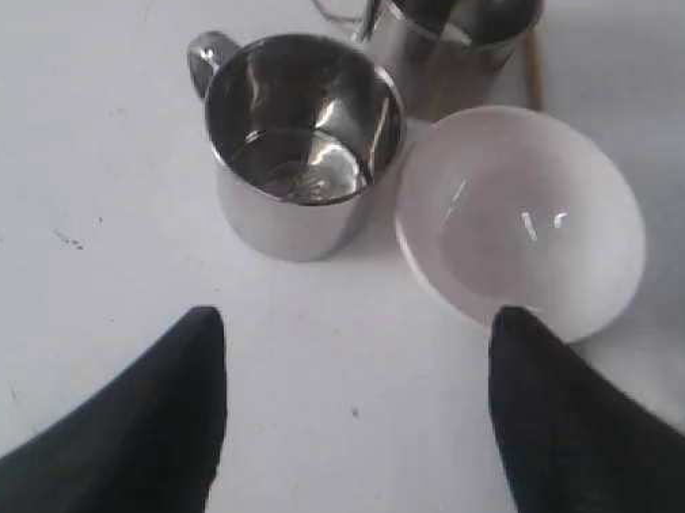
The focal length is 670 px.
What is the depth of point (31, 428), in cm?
27.2
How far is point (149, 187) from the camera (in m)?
0.33
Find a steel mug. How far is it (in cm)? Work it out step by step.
Pixel: (303, 114)
Opposite edges: (283, 35), (332, 250)
Size in pixels = √((332 − 283)² + (250 − 35)²) = 221 px
True size ≈ 10.3 cm
Distance = focal length × true size / size in pixels = 670 × 10.3 / 221 = 31.2 cm
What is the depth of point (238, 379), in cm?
29.4
